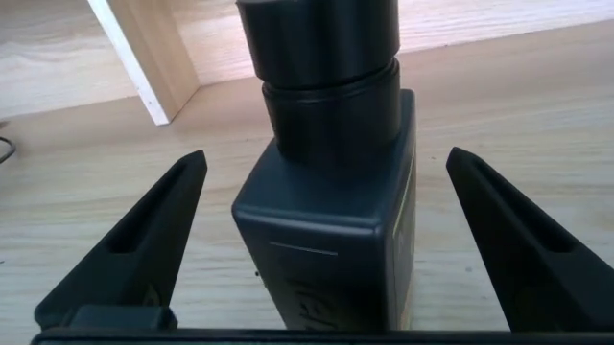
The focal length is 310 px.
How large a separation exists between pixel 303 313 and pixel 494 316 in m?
0.102

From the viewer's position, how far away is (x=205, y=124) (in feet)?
1.132

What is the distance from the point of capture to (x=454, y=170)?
0.121 metres

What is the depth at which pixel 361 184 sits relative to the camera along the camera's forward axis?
0.071m

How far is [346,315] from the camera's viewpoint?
0.085 m

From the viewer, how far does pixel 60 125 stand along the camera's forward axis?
0.441 metres

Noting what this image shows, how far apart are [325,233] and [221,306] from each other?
0.441 ft

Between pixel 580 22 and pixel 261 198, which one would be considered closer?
pixel 261 198

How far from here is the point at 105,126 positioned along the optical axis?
40.2 cm

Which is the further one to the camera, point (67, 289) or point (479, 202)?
point (479, 202)

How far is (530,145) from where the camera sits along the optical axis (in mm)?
222

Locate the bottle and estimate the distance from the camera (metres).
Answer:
(331, 220), 0.065 metres

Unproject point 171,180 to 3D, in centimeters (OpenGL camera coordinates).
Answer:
(-4.5, -0.2, -10.5)

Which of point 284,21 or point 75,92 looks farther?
point 75,92

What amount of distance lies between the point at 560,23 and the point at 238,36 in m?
0.369

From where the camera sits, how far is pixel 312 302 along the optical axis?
0.087m

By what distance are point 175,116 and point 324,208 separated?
36.2 centimetres

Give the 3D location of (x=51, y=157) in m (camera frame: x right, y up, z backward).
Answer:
(-0.297, 0.019, -0.362)
